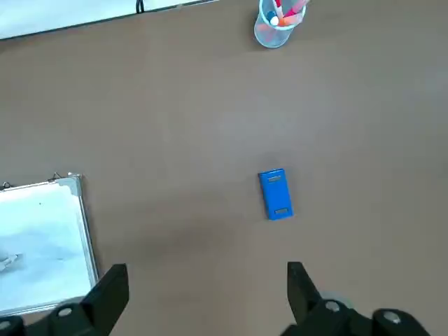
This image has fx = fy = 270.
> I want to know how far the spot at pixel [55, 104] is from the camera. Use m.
about 0.613 meters
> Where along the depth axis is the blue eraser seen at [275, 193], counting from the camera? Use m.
about 0.598 meters
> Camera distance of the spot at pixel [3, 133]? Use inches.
about 24.2 inches
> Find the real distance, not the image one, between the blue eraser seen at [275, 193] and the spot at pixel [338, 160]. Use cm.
about 17.2 centimeters
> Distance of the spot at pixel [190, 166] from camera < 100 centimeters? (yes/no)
yes
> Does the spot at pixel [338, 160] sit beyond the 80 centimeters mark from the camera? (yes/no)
no
